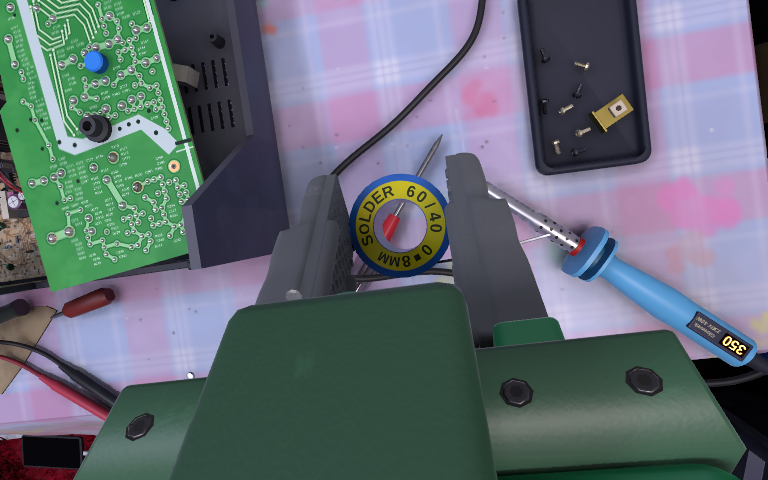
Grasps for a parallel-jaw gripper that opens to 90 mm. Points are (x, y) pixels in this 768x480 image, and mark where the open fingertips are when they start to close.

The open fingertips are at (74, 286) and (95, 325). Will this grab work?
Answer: Yes

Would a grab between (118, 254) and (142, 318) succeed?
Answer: No

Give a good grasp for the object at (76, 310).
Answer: [[76, 284], [92, 326]]

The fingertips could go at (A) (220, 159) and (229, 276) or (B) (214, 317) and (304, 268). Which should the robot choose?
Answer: A

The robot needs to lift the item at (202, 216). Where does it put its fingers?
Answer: [[177, 266], [268, 192]]

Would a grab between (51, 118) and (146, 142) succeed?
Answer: Yes

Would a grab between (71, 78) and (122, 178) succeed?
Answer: Yes

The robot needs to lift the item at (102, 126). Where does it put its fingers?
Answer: [[51, 128], [146, 131]]

